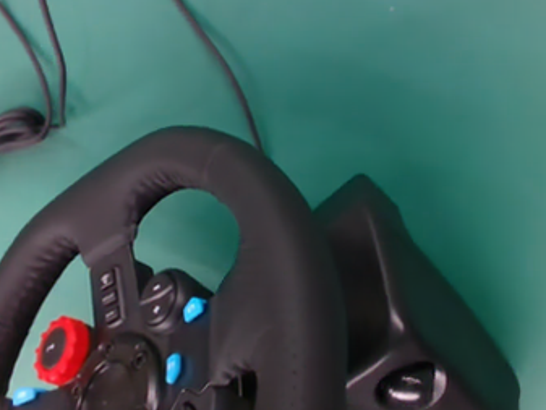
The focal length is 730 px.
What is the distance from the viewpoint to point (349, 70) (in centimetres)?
44.1

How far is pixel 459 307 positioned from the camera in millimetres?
435

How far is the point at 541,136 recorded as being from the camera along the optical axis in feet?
1.372

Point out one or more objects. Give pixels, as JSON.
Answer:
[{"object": "steering wheel", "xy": [287, 320]}]

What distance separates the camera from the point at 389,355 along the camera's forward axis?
35.6cm

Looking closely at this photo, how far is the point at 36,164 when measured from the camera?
519mm

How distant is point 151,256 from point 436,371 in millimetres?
228

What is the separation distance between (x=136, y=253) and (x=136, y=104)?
0.103 m

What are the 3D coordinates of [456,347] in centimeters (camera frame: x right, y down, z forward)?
(9.9, 7.7, 38.9)

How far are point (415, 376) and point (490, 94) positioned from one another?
0.551ft

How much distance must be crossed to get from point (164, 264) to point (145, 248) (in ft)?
0.058

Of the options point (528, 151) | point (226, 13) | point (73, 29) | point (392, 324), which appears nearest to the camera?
point (392, 324)

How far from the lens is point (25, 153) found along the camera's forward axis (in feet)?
1.704

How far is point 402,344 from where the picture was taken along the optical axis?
35.4 cm

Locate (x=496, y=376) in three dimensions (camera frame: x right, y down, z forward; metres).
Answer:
(0.131, 0.101, 0.422)

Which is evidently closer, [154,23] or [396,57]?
[396,57]

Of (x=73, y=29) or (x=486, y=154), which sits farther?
(x=73, y=29)

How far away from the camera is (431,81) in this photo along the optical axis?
1.407ft
